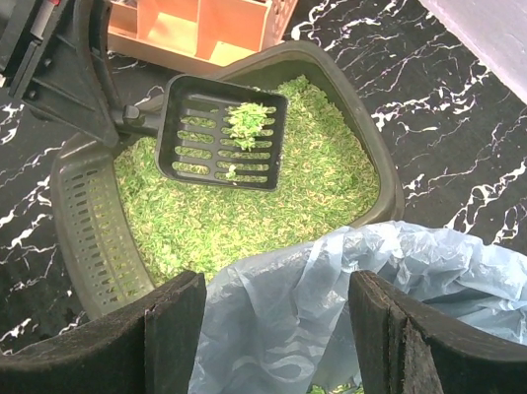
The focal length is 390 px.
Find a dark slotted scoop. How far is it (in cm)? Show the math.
Position in the image: (197, 151)
Edge pixels: (161, 124), (282, 142)
Size in pixels = sqrt((282 - 161)^2 + (142 - 124)^2) = 122 px
Actual size ≈ 11.2 cm
Depth = focal length * actual size / size in pixels = 390 * 11.2 / 122 = 35.8 cm
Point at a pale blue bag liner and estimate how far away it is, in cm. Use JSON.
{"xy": [276, 308], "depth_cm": 19.7}
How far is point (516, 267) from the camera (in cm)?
17.8
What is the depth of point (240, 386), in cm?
27.0
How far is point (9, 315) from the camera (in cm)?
45.2
